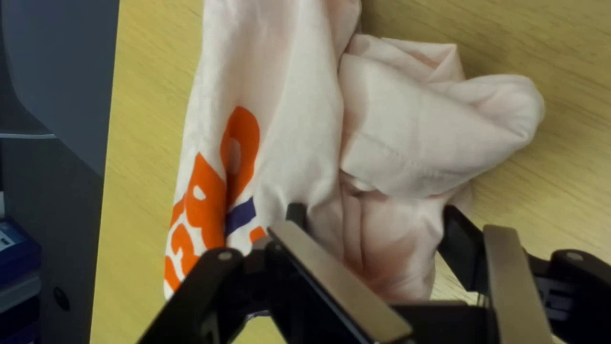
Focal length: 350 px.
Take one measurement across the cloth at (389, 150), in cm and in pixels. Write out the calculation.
True span ≈ 15.7 cm
Edge pixels: (182, 147), (512, 152)
Span in pixels = sqrt((512 - 182)^2 + (152 - 147)^2) = 330 px
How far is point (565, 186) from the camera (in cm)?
16.7
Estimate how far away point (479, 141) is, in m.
0.13
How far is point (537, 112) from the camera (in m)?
0.13
